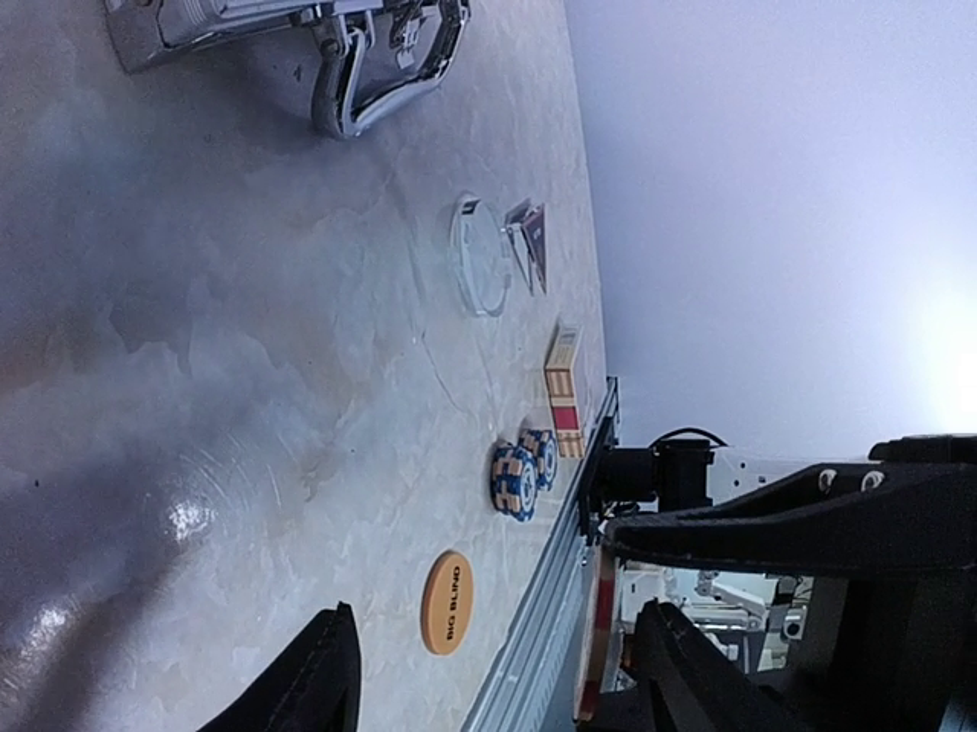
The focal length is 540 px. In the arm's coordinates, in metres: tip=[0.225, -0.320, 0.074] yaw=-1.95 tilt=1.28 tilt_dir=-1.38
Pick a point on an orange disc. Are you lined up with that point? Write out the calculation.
Orange disc: pixel (449, 593)
Spot straight below the gripper: (237, 583)
Offset right in the image ≈ 0.122 m
Offset up in the image ≈ -0.039 m
Image right, in the arm's axes = (cos(yaw), sin(yaw)) = (cos(-1.95), sin(-1.95)) = (-0.370, -0.929)
Image up, in the arm's axes = (-sin(yaw), cos(yaw)) = (0.929, -0.370)
Move = offset right · image right + offset up · image up = 0.122 · (-0.370, -0.929) + (-0.039) · (0.929, -0.370) = (-0.081, -0.099) m
Goal = tip + move = (0.225, -0.320) + (-0.081, -0.099) = (0.144, -0.419) m
Distance to move = √((-0.081)² + (-0.099)²) = 0.128 m
Lined up (within 0.02 m)? 0.128 ≥ 0.02, so no
